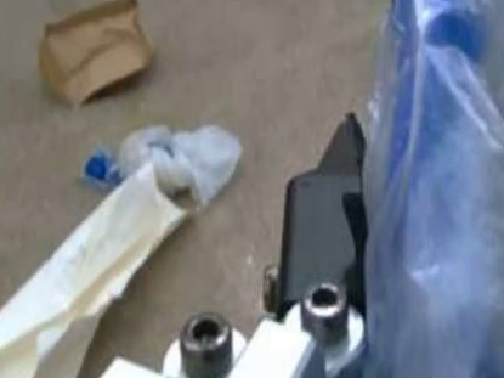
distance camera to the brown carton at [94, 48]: 845 mm
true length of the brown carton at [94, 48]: 156 mm
